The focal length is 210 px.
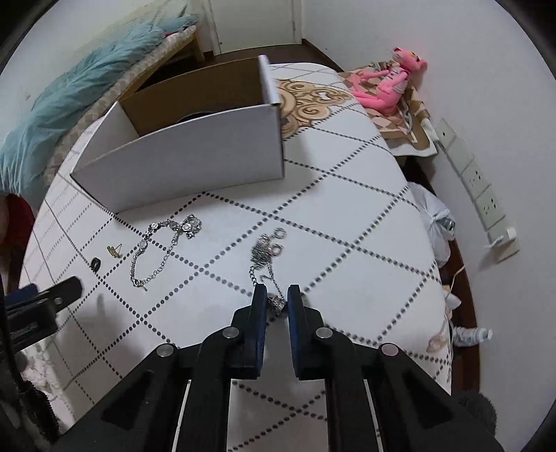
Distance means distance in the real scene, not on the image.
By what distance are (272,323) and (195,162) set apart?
12.3 centimetres

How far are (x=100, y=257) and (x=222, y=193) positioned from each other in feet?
0.452

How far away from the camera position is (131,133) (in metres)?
0.197

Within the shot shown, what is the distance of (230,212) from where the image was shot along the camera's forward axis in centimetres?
16.2

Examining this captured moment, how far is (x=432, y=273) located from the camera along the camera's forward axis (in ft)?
0.420

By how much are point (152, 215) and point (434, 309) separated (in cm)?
24.1

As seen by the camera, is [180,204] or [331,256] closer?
[331,256]

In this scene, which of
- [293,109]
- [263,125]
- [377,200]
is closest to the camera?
[263,125]

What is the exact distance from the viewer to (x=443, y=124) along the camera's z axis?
0.439 metres

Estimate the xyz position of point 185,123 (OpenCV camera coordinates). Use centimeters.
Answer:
(-5.6, -6.9, 10.9)

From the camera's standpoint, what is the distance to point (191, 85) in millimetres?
176

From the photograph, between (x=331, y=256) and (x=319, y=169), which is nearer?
(x=331, y=256)

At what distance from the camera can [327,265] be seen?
0.139 metres

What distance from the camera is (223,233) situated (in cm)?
15.5

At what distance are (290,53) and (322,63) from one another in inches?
16.89

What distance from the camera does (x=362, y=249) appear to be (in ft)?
0.465

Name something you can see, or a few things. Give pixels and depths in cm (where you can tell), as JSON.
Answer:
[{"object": "small gold earring", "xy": [114, 250], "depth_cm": 15.0}, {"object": "pink plush toy", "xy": [392, 87], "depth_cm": 44.8}, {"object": "black ring", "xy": [95, 263]}, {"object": "white cardboard box", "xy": [195, 163], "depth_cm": 14.3}, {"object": "silver bracelet", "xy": [163, 243]}, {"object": "silver chain", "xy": [265, 255]}]

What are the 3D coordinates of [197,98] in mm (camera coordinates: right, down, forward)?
(-89, -155, 193)
